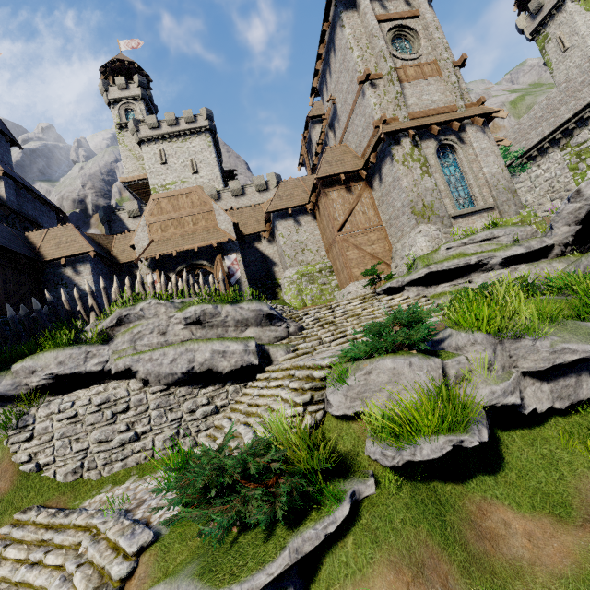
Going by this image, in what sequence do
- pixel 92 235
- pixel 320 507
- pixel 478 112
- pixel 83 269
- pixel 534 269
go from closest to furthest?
pixel 320 507, pixel 534 269, pixel 478 112, pixel 83 269, pixel 92 235

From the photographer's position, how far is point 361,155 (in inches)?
725

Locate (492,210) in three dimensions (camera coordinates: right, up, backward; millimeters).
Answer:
(10175, 4340, -15180)

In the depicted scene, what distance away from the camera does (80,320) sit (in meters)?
12.6

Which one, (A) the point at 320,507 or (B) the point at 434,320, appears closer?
(A) the point at 320,507

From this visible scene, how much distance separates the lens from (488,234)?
41.6 ft

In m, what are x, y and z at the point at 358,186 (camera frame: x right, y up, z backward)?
(3.86, 6.63, -18.05)

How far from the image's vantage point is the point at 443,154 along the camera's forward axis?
1591cm

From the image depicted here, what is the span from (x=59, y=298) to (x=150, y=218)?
733cm

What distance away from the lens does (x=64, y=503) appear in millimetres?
8094

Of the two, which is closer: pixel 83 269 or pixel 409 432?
pixel 409 432

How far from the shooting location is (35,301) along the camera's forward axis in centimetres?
1165

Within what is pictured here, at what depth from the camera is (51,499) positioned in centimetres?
819

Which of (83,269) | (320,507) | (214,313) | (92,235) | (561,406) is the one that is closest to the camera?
(320,507)

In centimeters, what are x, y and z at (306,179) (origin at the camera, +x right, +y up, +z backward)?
(88, 883, -2252)

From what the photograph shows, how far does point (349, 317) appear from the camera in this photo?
1328 cm

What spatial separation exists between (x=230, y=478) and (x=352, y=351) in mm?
3040

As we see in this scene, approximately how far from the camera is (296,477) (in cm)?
423

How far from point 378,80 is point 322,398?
17.6 m

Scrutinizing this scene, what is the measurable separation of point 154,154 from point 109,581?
47.4 m

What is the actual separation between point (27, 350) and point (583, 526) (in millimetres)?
14758

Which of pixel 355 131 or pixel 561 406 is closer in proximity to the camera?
pixel 561 406

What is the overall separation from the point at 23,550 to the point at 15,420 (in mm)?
3976
